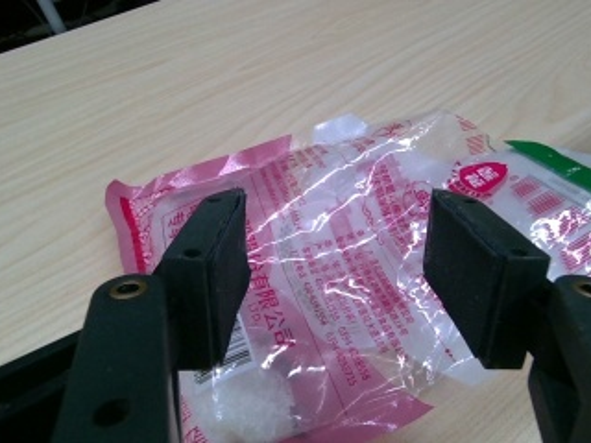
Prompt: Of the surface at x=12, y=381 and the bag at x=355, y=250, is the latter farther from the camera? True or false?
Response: True.

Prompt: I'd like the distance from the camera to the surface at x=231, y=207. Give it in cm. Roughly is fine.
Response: 10

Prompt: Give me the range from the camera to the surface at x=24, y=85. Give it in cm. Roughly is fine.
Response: 32

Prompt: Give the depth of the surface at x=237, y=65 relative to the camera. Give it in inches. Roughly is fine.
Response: 13

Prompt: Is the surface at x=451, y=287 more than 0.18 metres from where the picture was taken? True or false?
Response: False.

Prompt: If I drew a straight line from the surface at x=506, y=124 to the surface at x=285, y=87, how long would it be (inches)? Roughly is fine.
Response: 6

